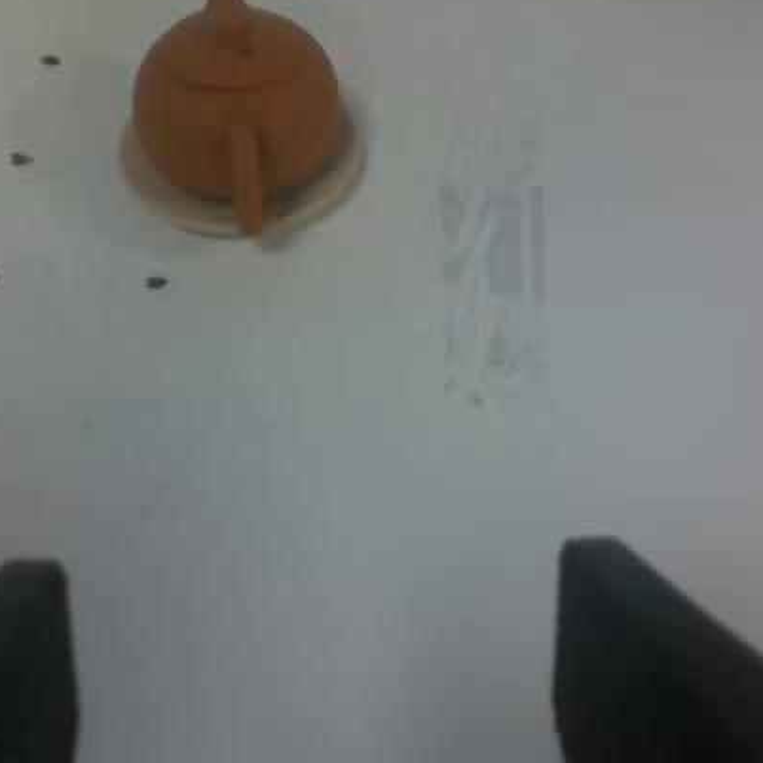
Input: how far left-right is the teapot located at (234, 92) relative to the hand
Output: 13 mm left
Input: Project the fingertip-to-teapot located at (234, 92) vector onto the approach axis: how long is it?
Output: 351 mm
